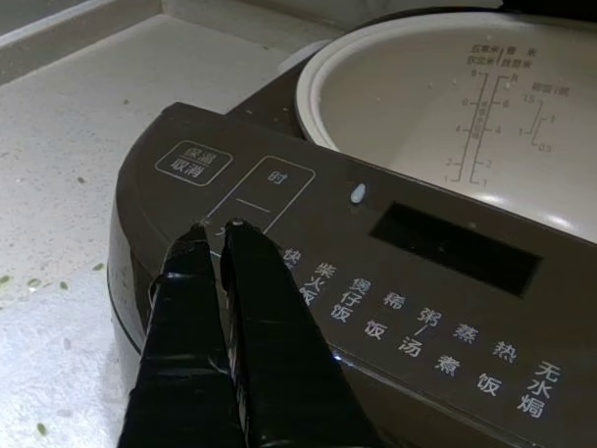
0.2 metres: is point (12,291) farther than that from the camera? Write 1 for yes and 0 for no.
1

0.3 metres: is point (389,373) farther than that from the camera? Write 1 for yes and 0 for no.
0

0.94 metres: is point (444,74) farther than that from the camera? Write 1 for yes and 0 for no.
0

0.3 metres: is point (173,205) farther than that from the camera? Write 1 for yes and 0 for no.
0

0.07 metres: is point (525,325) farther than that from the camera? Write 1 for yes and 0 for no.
1

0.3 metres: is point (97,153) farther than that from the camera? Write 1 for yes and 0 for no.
1

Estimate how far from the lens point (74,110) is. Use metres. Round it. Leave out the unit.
0.61

